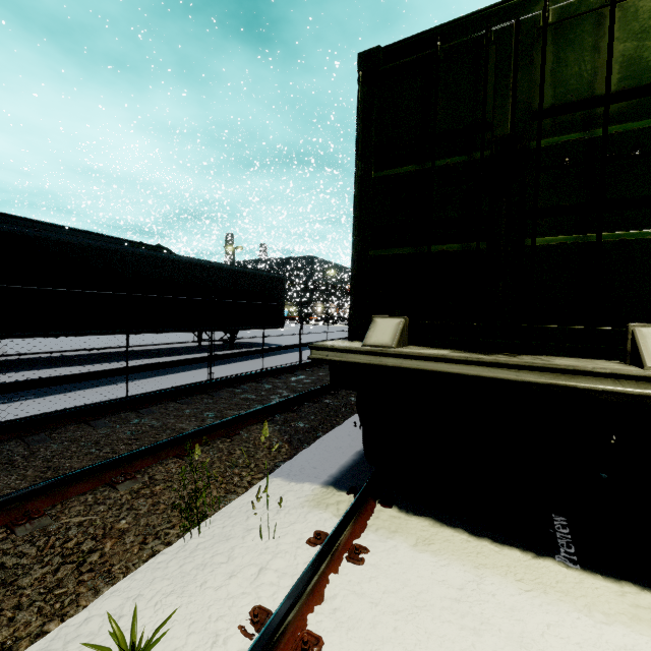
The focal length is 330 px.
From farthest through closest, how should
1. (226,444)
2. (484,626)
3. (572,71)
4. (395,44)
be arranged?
1. (226,444)
2. (395,44)
3. (572,71)
4. (484,626)

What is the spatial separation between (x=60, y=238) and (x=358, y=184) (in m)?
9.62

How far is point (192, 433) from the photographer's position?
13.1 feet

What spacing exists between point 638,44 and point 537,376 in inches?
89.0

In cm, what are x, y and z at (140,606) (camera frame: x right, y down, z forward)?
(-107, 163, 189)

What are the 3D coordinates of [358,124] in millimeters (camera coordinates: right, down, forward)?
(305, -1853, 3002)

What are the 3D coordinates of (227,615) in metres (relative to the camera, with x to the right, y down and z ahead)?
(-0.53, 1.58, 1.77)

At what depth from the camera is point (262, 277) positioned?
1584 centimetres

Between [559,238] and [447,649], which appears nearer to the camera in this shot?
[447,649]

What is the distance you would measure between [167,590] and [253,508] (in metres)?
0.66

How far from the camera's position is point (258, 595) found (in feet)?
6.18

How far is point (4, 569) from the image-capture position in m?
2.13

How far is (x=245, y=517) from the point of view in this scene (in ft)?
8.99

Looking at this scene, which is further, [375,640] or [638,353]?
[638,353]

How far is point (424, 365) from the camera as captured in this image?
2332 millimetres

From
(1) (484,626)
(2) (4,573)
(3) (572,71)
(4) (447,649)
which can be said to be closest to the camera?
(4) (447,649)

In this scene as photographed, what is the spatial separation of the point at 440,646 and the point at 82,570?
2.30 m

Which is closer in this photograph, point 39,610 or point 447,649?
point 447,649

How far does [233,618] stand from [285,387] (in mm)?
5828

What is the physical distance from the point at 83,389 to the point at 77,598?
8208 mm

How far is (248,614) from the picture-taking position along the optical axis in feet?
5.81

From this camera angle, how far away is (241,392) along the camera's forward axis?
22.7ft

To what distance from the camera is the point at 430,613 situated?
1.84 metres
